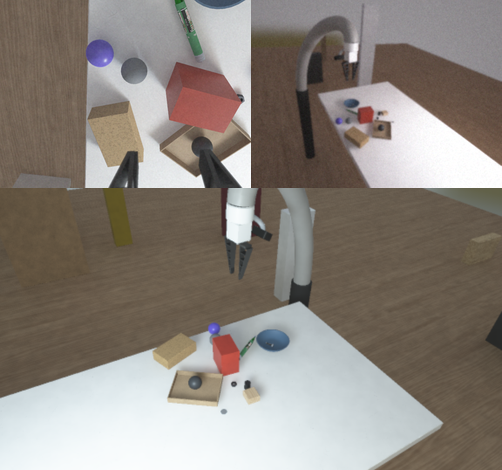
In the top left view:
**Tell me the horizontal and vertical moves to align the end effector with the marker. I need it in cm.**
Right 5.3 centimeters, then up 1.9 centimeters.

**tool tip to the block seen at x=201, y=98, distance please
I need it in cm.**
19.9 centimeters.

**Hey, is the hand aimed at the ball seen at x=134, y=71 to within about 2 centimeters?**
No.

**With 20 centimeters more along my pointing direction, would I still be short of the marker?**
Yes.

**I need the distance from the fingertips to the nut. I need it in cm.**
32.2 centimeters.

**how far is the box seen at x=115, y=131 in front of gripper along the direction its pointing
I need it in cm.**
23.7 centimeters.

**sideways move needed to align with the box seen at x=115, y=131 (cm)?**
Left 6.7 centimeters.

